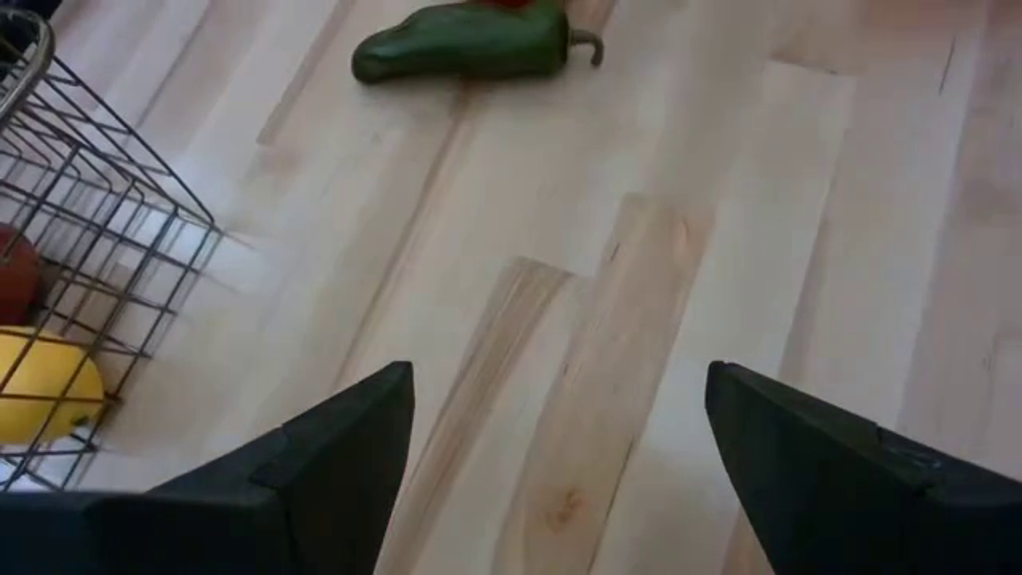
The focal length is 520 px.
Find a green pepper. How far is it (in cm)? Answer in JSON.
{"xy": [481, 40], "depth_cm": 26.2}
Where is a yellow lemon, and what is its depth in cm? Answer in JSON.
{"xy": [40, 377], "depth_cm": 23.9}
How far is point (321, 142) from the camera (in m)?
0.299
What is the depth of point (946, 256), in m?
0.219
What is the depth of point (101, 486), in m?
0.257
